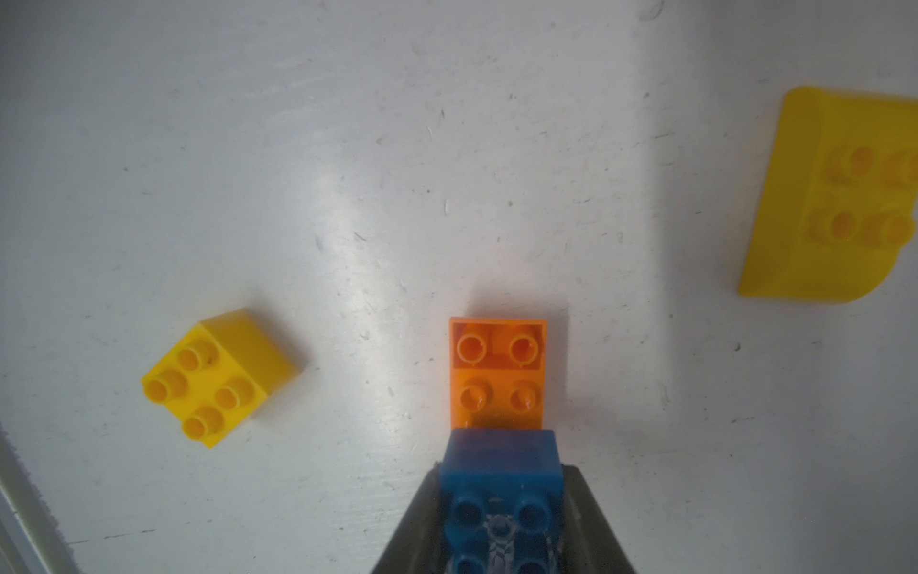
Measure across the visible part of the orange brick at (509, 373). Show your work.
Real span ~ 3.1 cm
Endpoints: (450, 373), (545, 373)
Apparent span = 545 - 450 = 95 px
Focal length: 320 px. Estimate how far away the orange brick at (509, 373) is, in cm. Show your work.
Depth = focal length * real span / apparent span = 320 * 3.1 / 95 = 10.4 cm
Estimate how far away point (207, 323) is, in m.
0.107
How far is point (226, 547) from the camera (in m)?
0.141
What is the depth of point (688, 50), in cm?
10.4
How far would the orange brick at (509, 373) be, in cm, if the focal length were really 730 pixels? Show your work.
Depth = focal length * real span / apparent span = 730 * 3.1 / 95 = 23.8 cm
